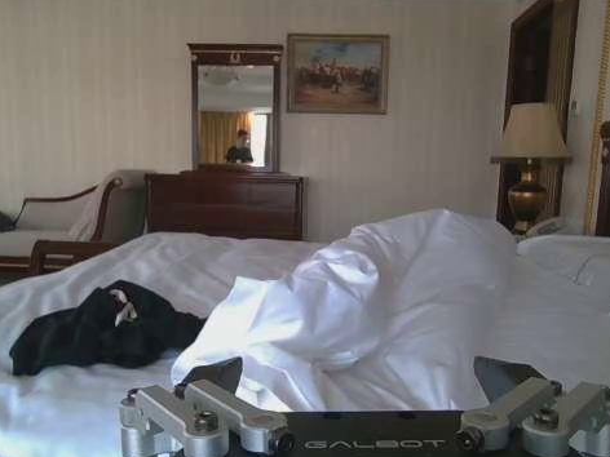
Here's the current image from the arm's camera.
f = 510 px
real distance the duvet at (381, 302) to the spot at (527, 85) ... 3.64m
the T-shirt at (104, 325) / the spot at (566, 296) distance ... 1.30m
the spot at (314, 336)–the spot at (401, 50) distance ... 3.84m
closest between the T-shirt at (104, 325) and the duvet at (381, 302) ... the duvet
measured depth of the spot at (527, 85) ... 3.78m
